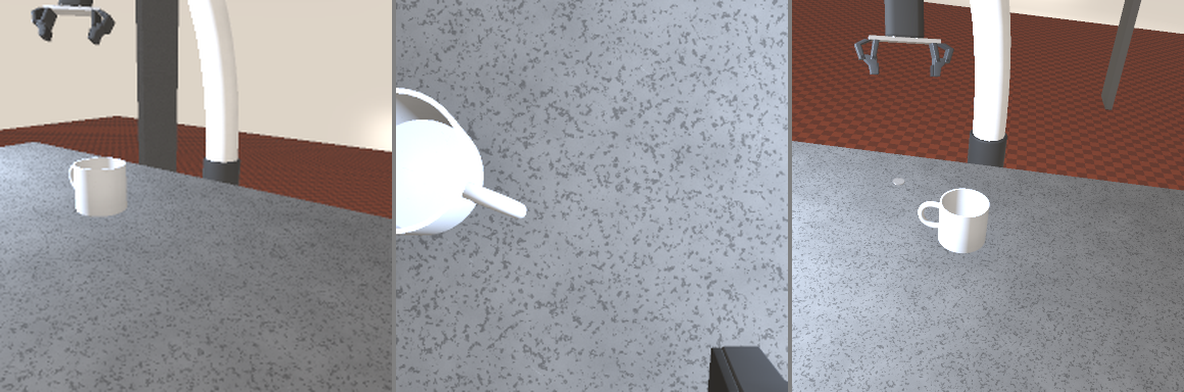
Depth reading at the mug at pixel <403, 166>, in millimetres?
=> I'd say 393 mm.
Given 600 mm, is pixel <405, 60> nearer the camera than that? Return a boolean.
=> True
I want to know how far pixel <473, 173> is from the camera. Use millimetres.
=> Around 354 mm.
Give me the range from the camera to pixel <522, 113>. Use millimetres.
=> About 405 mm from the camera.
